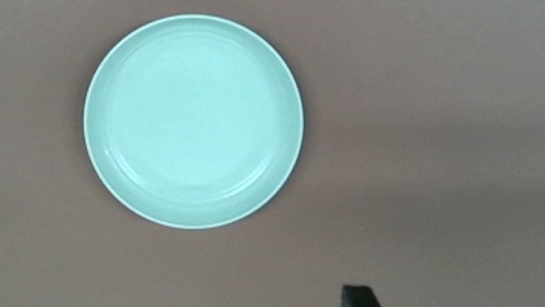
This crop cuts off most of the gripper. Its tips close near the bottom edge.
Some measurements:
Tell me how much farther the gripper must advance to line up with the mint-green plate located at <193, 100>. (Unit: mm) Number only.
392
